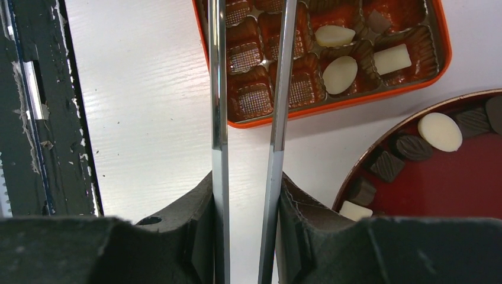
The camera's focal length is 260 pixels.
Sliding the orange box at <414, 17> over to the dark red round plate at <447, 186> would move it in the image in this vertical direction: down.
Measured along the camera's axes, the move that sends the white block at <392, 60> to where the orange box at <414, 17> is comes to 1.0 centimeters right, 3.0 centimeters up and 1.3 centimeters back.
